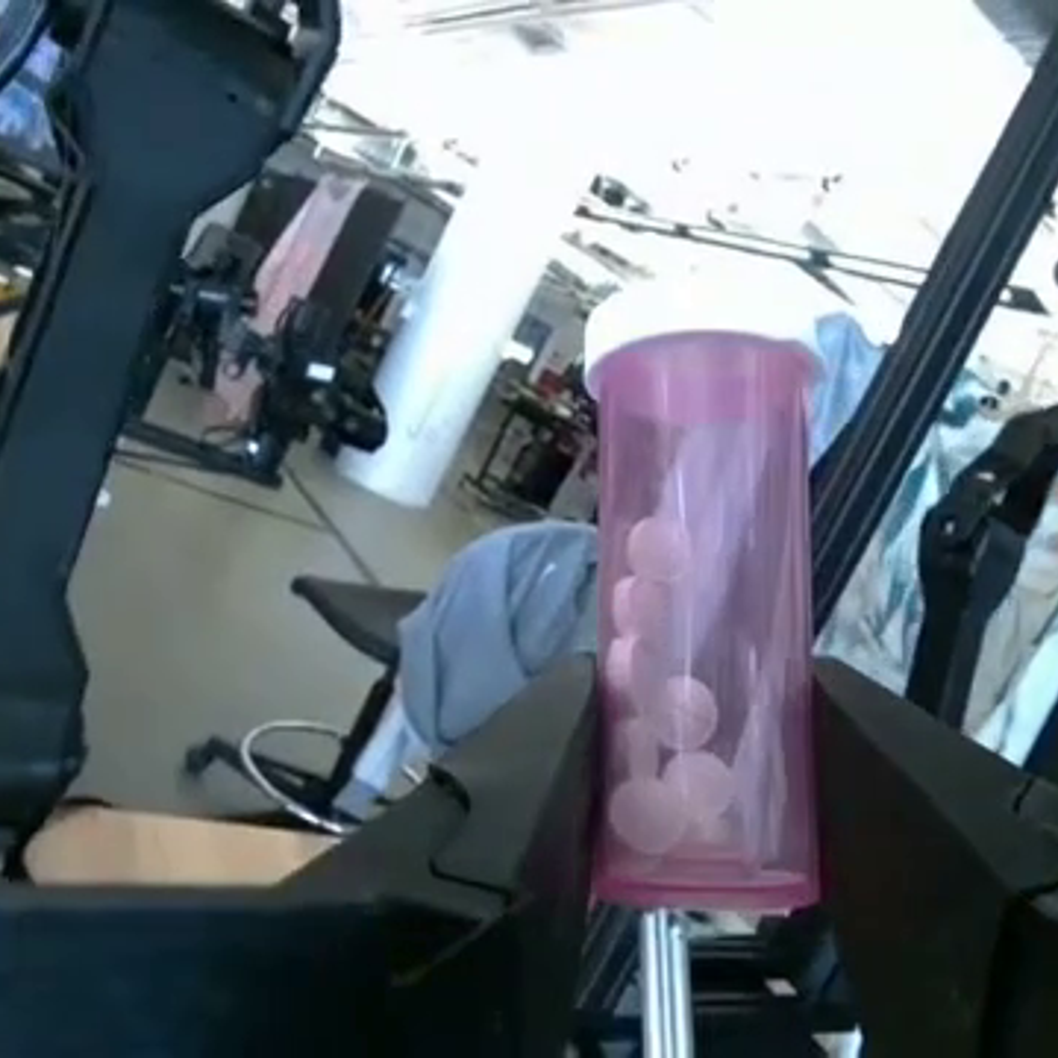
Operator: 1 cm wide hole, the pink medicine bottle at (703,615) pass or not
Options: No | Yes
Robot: No
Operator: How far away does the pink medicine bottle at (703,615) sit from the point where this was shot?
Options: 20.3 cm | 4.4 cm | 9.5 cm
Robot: 9.5 cm
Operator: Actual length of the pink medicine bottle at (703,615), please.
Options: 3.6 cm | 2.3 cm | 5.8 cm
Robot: 5.8 cm
